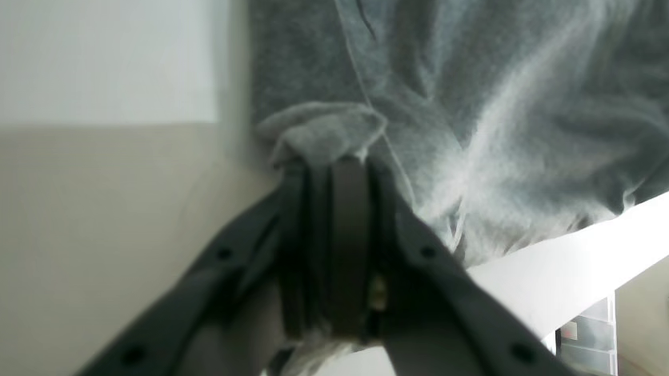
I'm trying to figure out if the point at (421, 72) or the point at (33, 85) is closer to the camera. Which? the point at (33, 85)
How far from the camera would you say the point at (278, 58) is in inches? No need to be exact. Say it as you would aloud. seven inches
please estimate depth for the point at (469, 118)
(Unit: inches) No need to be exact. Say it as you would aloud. eight inches
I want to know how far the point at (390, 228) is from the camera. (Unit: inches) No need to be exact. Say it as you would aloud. four inches
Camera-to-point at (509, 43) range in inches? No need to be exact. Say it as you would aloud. nine inches
